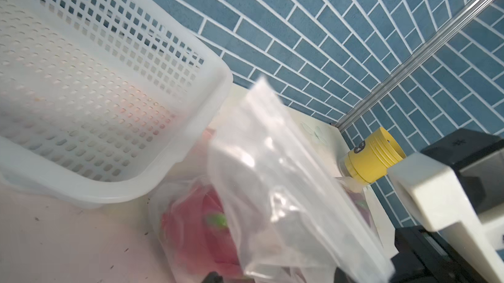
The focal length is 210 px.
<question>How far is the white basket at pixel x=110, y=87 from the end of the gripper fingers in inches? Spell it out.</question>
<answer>thirteen inches</answer>
